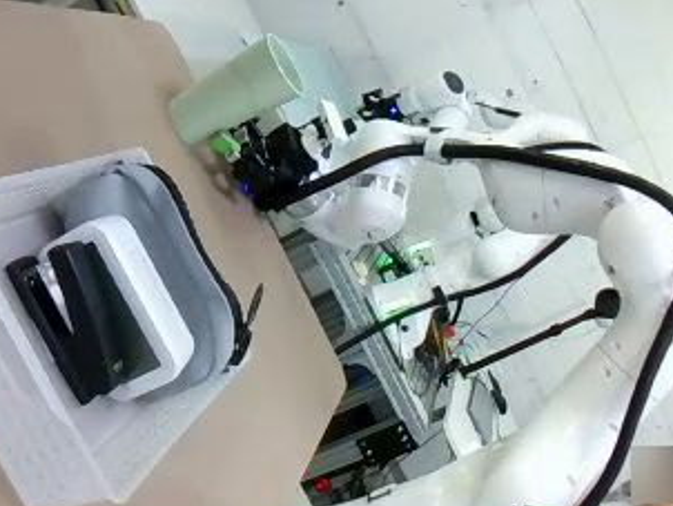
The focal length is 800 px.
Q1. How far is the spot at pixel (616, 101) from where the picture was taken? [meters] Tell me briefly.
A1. I'd say 2.93 metres.

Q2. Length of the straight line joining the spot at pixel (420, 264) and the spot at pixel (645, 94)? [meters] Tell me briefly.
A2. Around 1.30 metres, point to point.

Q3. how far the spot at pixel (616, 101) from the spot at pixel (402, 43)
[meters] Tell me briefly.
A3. I'd say 0.85 metres.

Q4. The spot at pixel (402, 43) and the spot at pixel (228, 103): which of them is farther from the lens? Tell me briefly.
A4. The spot at pixel (402, 43), it's more distant.

